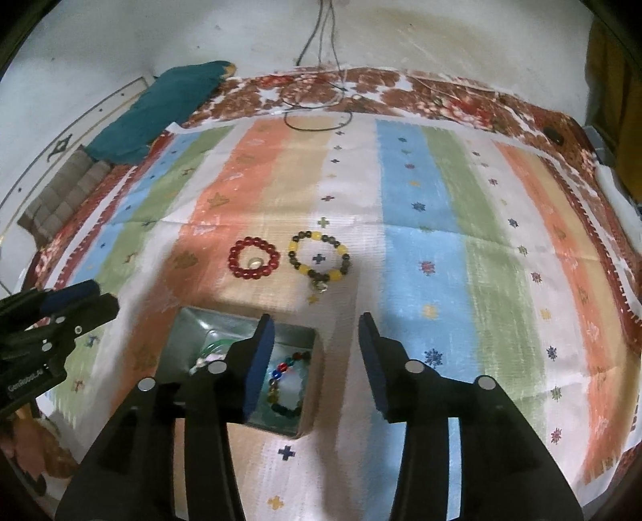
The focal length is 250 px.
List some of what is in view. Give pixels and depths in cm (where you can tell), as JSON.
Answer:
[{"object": "multicoloured bead bracelet", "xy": [283, 385]}, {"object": "yellow-and-dark bracelet", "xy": [319, 257]}, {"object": "metal tray", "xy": [189, 321], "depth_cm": 22.0}, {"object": "striped cloth", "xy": [421, 192], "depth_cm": 37.1}, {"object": "red bracelet", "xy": [254, 257]}]

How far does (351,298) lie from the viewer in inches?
10.81

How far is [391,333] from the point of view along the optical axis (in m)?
0.24

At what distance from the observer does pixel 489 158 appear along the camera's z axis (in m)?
0.44

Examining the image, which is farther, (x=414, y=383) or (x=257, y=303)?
(x=257, y=303)

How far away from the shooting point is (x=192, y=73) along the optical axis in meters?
0.67

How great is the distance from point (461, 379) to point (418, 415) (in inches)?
8.21

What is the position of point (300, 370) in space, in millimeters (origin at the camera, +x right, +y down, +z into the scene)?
(-19, 105, 225)

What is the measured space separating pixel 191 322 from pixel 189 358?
1.52 inches

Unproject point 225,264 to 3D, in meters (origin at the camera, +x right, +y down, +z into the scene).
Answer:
(-0.128, 0.002, 0.316)

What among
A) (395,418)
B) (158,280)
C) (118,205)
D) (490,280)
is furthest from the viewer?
(118,205)

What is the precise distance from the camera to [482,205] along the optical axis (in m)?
0.35

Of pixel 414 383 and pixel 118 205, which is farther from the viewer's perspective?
pixel 118 205

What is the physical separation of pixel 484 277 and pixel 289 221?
0.933 feet

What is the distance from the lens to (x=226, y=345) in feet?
0.80

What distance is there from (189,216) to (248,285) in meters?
0.19

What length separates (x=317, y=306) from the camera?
275 millimetres

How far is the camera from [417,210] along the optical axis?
13.71 inches
